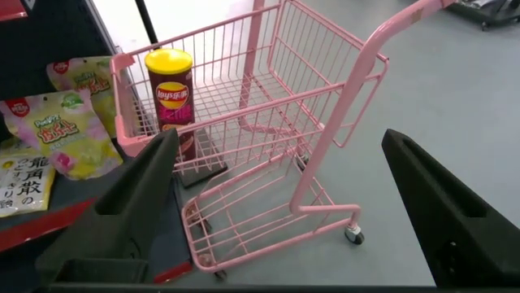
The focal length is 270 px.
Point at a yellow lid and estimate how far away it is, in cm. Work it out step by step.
Position in the image: (166, 61)
Endpoints: (145, 61), (192, 61)
Size in the image = 192 - 145 = 47 px
Physical size: about 6.9 cm
Distance = focal length * physical size / size in the image = 270 * 6.9 / 47 = 39.6 cm
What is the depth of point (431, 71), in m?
1.794
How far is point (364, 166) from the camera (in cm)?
127.3
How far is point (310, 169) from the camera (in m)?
0.605
